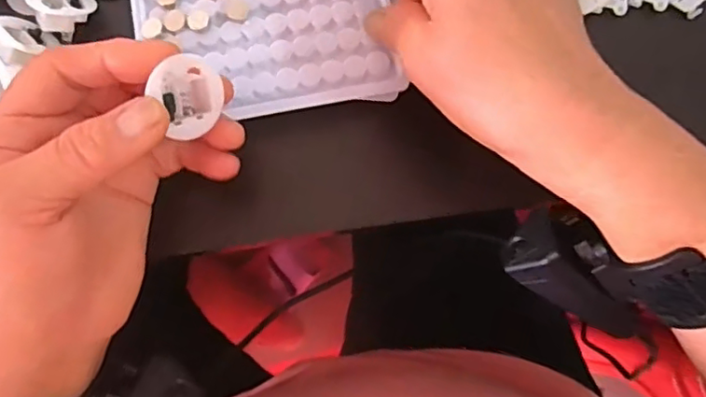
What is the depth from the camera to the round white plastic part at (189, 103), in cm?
24.2
